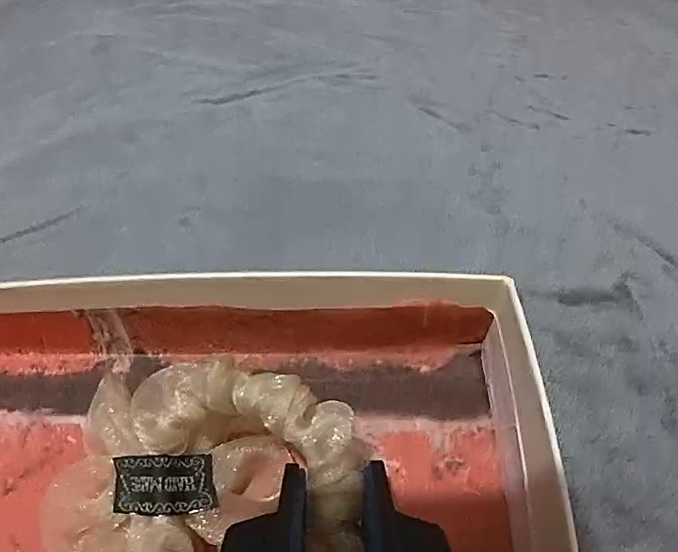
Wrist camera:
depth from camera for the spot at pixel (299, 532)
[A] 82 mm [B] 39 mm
[A] 82 mm

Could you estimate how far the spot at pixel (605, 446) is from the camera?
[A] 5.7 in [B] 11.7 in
[A] 5.7 in

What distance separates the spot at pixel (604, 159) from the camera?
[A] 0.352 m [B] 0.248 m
[B] 0.248 m

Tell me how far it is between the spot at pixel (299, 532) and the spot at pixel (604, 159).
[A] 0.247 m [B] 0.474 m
[A] 0.247 m

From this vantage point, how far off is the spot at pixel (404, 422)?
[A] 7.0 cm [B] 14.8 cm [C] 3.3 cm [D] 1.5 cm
[B] 14.8 cm

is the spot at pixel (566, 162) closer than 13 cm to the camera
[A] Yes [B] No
[B] No

